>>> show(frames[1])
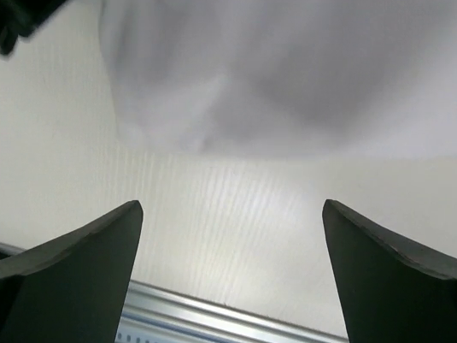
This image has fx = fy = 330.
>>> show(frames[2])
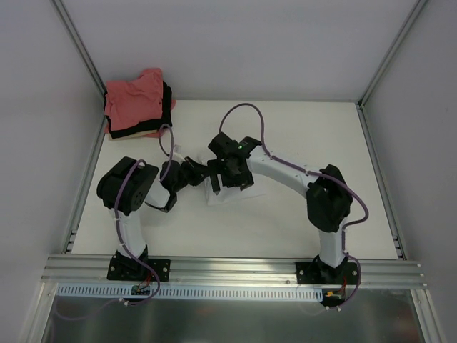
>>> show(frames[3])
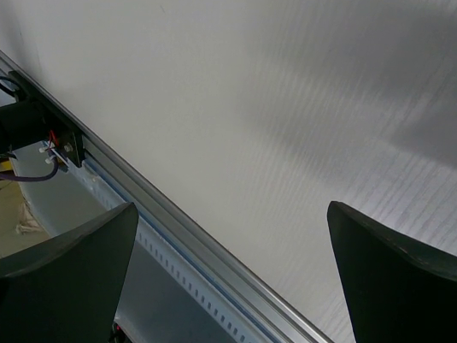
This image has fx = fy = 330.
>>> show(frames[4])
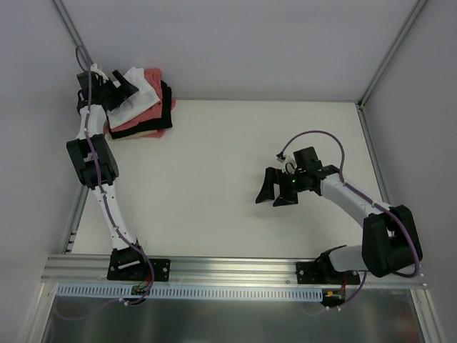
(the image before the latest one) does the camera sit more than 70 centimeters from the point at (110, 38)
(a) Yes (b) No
(b)

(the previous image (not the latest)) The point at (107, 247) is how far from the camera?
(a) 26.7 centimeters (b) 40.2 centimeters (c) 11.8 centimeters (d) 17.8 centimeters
(c)

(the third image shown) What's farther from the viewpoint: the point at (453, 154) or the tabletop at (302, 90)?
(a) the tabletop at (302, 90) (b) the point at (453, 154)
(a)

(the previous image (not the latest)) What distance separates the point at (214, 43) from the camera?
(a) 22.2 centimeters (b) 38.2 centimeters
(a)

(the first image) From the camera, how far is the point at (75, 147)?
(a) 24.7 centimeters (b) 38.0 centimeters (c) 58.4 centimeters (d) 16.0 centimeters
(a)

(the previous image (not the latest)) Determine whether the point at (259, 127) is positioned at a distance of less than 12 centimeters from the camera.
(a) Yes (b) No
(b)

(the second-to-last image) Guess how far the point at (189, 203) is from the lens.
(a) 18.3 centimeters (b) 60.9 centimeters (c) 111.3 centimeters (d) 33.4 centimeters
(d)

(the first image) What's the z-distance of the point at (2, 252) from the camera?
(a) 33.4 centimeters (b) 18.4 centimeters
(a)

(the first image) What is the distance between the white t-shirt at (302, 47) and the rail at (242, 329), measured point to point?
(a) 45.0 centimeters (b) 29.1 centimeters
(b)

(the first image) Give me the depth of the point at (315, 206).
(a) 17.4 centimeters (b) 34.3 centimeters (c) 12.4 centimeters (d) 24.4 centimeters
(d)

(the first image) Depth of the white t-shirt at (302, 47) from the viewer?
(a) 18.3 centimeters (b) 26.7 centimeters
(a)

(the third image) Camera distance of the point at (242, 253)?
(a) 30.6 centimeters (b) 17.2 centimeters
(a)

